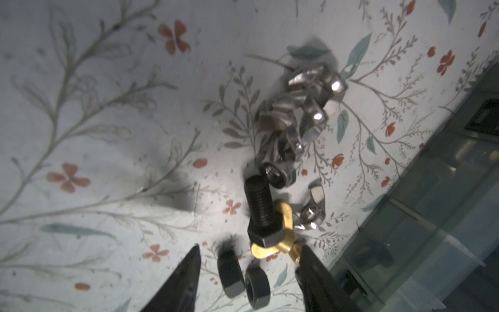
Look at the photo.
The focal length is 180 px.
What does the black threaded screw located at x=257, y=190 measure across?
Width-wise, the black threaded screw located at x=257, y=190 comes in at 0.015 m.
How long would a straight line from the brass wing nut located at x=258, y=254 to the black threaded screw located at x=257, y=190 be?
Measured point to point, the brass wing nut located at x=258, y=254 and the black threaded screw located at x=257, y=190 are 0.063 m apart.
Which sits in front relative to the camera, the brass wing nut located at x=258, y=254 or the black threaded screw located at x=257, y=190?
The brass wing nut located at x=258, y=254 and the black threaded screw located at x=257, y=190 differ in depth, and the closer of them is the black threaded screw.
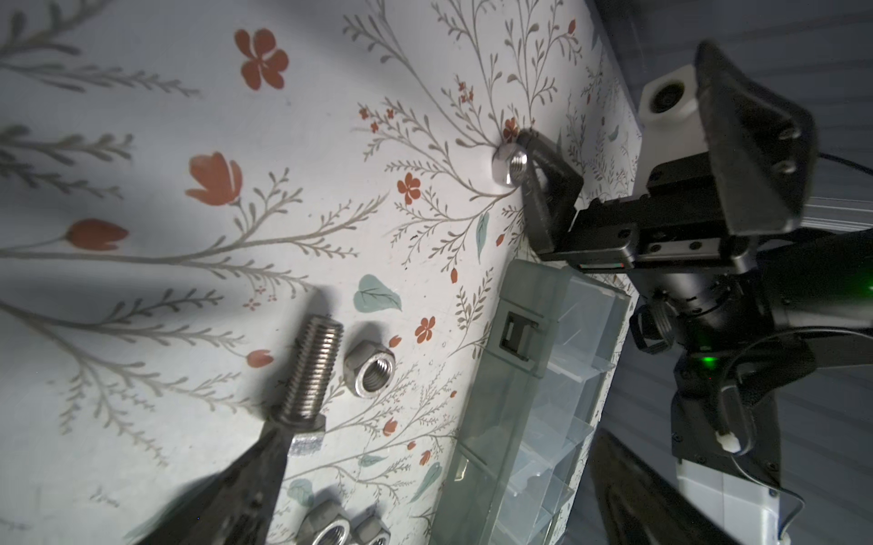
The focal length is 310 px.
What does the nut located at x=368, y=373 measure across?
Width-wise, the nut located at x=368, y=373 comes in at 0.026 m.
